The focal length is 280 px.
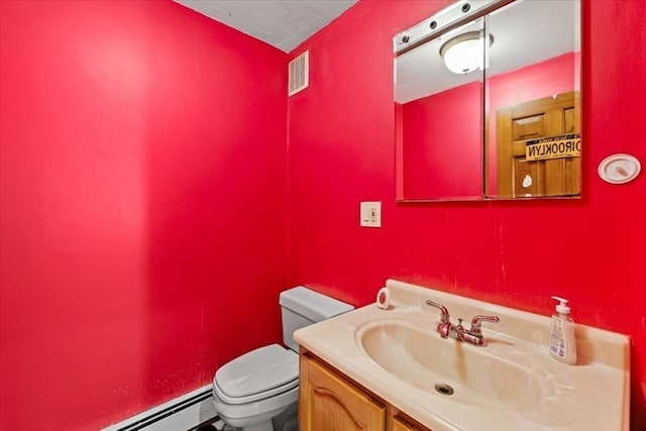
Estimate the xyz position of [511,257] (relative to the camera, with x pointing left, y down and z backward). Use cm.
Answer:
(-60, 14, -89)

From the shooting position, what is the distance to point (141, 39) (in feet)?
4.11

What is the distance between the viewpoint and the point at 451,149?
105cm

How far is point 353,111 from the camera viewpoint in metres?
1.35

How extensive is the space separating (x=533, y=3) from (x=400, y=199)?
2.42ft

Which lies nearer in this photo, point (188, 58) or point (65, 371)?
point (65, 371)

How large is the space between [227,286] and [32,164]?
0.95 m

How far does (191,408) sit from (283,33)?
81.1 inches

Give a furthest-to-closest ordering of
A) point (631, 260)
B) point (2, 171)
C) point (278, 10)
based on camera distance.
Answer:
point (278, 10) > point (2, 171) > point (631, 260)

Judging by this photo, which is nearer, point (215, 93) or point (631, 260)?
point (631, 260)

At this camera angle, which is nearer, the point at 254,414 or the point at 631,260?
the point at 631,260

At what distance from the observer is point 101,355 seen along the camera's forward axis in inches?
46.9

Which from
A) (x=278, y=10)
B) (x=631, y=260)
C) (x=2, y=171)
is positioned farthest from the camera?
(x=278, y=10)

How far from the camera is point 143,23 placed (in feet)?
4.13

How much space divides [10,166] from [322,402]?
1.35 meters

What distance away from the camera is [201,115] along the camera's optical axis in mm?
1433

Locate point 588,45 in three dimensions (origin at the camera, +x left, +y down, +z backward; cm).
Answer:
(-73, -46, -76)

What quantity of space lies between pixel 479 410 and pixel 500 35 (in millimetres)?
1076

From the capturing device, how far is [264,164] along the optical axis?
1679 mm

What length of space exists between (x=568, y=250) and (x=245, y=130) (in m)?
1.52

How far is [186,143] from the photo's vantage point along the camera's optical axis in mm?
1387

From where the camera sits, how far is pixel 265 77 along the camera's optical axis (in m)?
1.67

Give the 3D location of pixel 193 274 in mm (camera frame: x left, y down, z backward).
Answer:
(667, 301, -1425)
